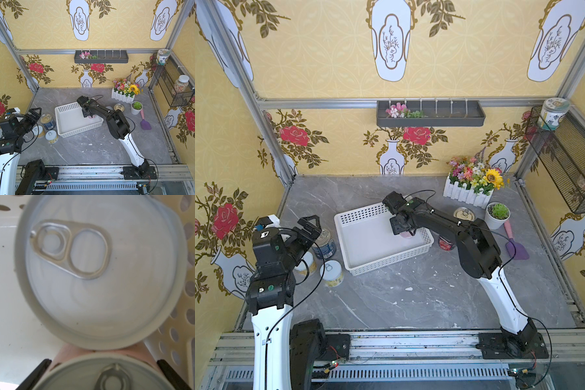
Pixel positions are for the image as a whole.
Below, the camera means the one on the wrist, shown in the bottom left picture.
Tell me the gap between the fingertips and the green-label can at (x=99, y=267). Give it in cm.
7
